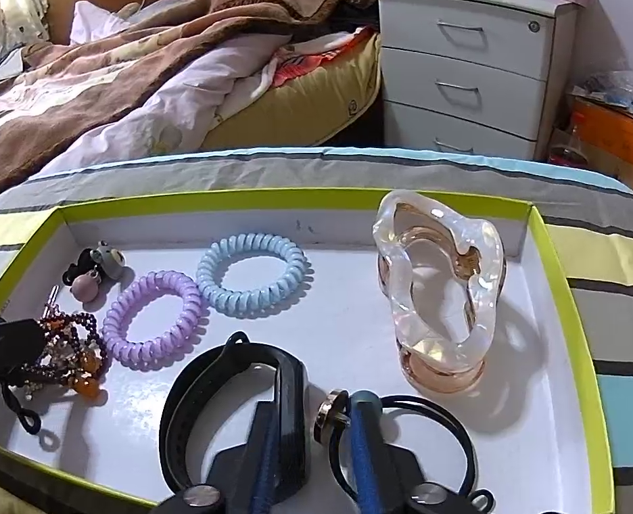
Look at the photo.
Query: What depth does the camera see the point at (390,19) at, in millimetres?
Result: 820
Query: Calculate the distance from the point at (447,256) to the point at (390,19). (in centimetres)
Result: 84.8
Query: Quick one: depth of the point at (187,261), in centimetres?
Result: 22.1
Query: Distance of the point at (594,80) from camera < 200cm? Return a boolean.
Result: True
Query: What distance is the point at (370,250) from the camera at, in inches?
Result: 8.4
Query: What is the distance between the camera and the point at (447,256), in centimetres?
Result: 17.5
